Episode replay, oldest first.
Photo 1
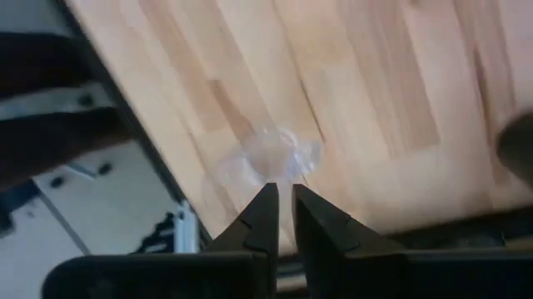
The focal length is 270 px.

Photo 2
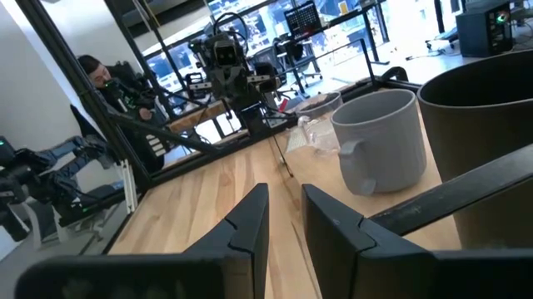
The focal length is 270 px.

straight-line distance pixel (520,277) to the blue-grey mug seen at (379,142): 0.250m
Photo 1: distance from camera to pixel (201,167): 0.309m
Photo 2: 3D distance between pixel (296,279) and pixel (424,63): 4.256m
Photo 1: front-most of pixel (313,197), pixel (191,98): pixel (313,197)
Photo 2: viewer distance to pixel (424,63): 3.712m
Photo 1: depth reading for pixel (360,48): 0.224m
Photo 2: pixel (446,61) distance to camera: 3.435m
